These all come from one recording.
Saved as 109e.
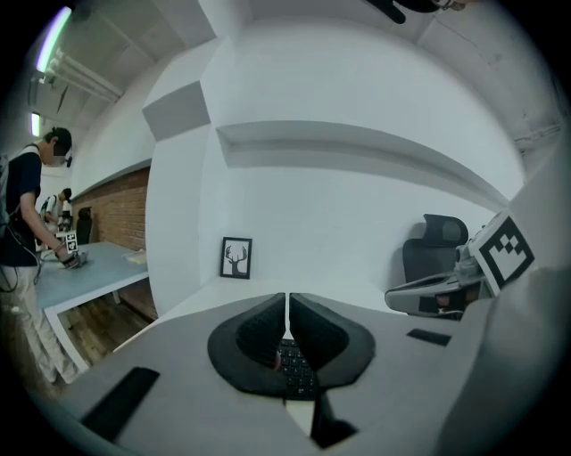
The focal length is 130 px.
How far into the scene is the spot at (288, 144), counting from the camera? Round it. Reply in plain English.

Roughly 63 cm from the viewpoint.

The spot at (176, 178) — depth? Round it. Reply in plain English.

49 cm or so.

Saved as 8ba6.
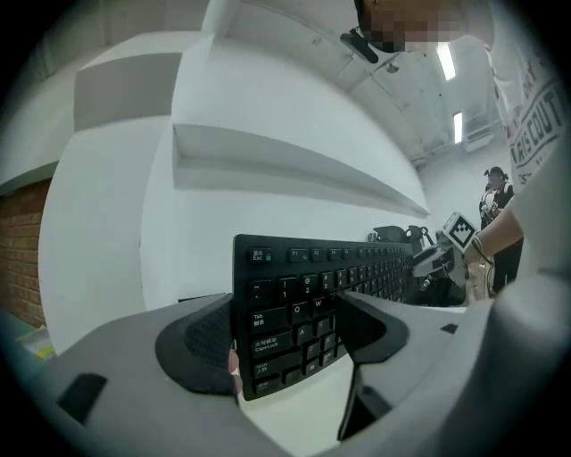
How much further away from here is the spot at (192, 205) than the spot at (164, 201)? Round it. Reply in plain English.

I'd say 11 cm.

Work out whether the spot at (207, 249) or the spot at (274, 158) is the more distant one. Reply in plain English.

It's the spot at (274, 158).

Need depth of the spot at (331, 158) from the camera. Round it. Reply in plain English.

About 58 cm from the camera.

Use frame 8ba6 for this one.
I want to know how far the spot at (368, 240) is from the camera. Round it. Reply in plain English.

Estimated at 86 cm.

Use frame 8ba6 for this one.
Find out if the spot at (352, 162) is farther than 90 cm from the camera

no

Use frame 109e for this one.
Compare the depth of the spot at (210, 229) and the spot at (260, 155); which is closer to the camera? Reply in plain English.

That's the spot at (210, 229).

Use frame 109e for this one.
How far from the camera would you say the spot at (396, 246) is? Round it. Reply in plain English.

61 cm or so.

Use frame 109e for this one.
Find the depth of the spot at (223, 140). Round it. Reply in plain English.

Looks like 57 cm.

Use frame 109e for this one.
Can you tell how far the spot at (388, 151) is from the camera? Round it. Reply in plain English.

It's 57 cm away.

